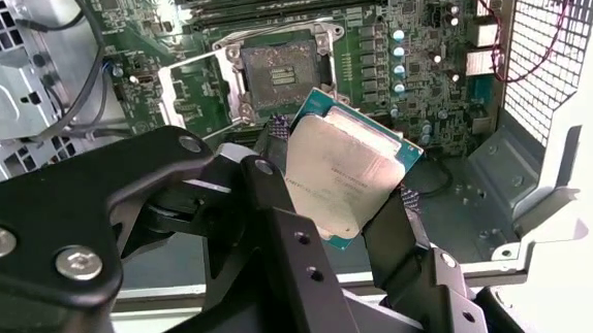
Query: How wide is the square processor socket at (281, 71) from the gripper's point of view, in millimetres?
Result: around 58 millimetres
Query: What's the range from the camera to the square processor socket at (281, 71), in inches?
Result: around 12.9 inches
